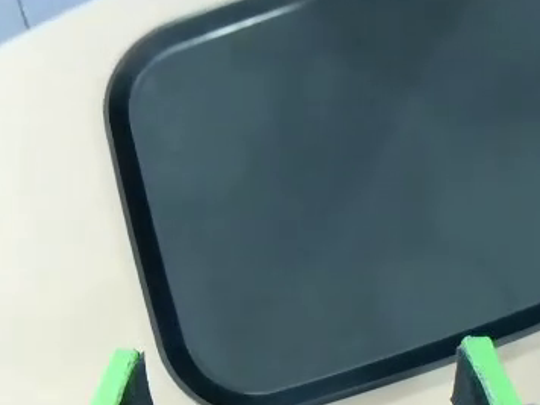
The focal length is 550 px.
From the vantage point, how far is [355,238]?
325 mm

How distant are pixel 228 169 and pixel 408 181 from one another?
0.113 metres

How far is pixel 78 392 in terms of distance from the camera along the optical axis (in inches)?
13.31

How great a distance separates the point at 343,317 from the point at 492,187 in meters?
0.121

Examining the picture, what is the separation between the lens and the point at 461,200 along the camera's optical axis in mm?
319

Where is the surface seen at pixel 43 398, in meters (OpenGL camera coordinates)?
(-0.158, -0.134, -0.341)

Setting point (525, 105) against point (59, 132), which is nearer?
point (525, 105)

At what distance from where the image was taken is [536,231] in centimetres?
30.7

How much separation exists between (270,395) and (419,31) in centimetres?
25.3

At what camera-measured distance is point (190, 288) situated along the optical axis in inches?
13.23

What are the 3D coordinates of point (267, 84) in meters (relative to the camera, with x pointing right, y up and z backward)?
(-0.002, 0.078, -0.356)

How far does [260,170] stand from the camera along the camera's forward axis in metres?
0.344

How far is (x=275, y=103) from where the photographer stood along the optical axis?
35.2 cm

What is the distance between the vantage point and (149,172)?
35.7 cm

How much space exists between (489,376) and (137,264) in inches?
10.12

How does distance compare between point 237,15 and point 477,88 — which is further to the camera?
point 237,15

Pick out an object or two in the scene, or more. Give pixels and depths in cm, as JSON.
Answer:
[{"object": "flat black plastic tray", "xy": [395, 135], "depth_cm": 33.5}, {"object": "tan table", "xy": [17, 288], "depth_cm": 36.2}]
